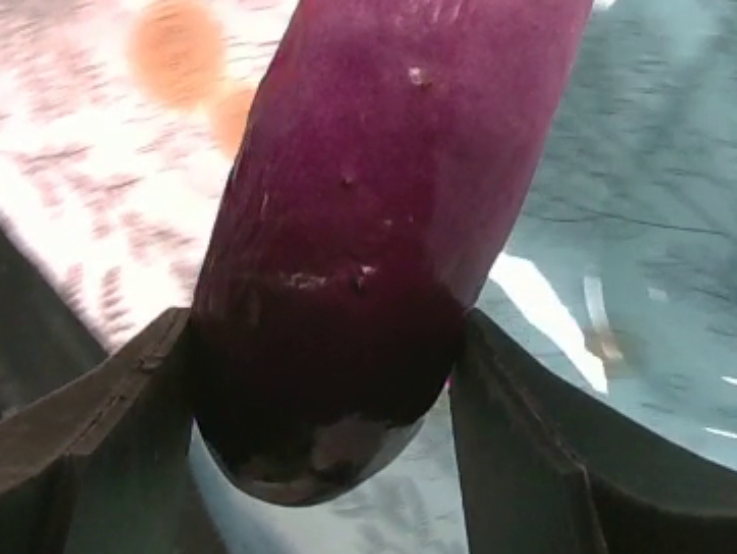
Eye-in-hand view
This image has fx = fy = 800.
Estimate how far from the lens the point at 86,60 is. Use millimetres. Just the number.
304
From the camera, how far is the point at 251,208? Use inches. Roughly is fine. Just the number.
5
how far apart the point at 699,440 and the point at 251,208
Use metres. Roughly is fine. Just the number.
0.19
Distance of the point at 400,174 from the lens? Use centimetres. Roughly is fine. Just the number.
11
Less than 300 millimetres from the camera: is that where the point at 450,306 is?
Yep.
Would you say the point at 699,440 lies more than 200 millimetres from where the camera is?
Yep.
